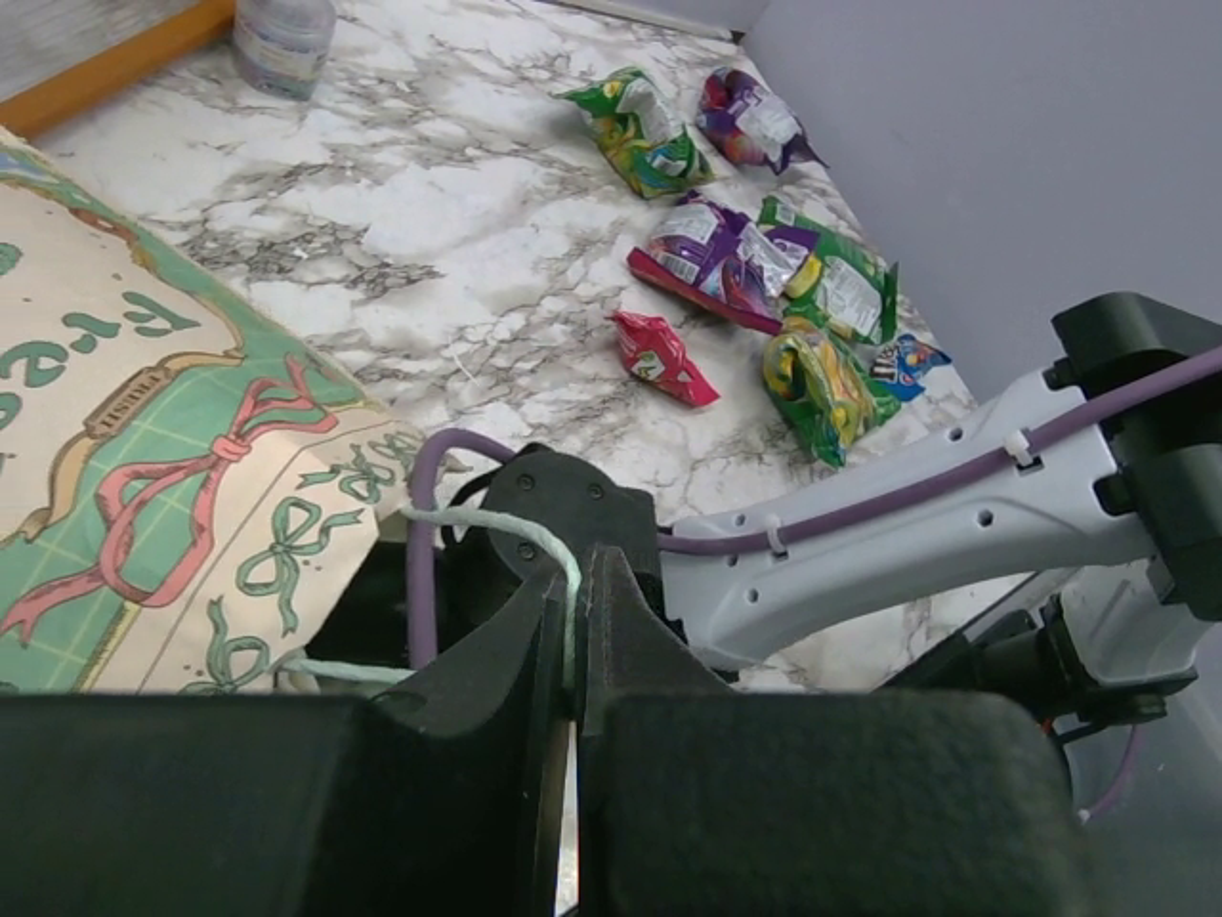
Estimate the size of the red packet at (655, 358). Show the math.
Physical size ≈ 8.4 cm
Opposite edges: (623, 311), (687, 404)
Size in pixels = √((687 - 623)² + (404 - 311)²) = 113 px
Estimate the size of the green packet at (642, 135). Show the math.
Physical size ≈ 11.4 cm
Opposite edges: (598, 82), (686, 188)
Size in pixels = √((686 - 598)² + (188 - 82)²) = 138 px
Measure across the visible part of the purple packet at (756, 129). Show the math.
Physical size ≈ 7.6 cm
Opposite edges: (727, 159), (784, 102)
Size in pixels = √((784 - 727)² + (159 - 102)²) = 81 px
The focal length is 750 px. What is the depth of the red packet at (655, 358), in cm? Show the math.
Distance from the camera = focal length · physical size / size in pixels = 750 · 8.4 / 113 = 55.8 cm
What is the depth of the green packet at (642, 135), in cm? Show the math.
Distance from the camera = focal length · physical size / size in pixels = 750 · 11.4 / 138 = 62.0 cm
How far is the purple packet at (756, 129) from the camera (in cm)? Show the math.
Distance from the camera = focal length · physical size / size in pixels = 750 · 7.6 / 81 = 70.4 cm
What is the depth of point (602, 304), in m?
0.569
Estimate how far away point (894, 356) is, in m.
0.694
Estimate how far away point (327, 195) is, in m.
0.485
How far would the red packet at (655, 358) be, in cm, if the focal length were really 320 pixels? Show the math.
Distance from the camera = focal length · physical size / size in pixels = 320 · 8.4 / 113 = 23.8 cm
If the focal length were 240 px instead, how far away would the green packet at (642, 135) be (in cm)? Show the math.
Distance from the camera = focal length · physical size / size in pixels = 240 · 11.4 / 138 = 19.8 cm
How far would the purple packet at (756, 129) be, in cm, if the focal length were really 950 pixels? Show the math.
Distance from the camera = focal length · physical size / size in pixels = 950 · 7.6 / 81 = 89.1 cm
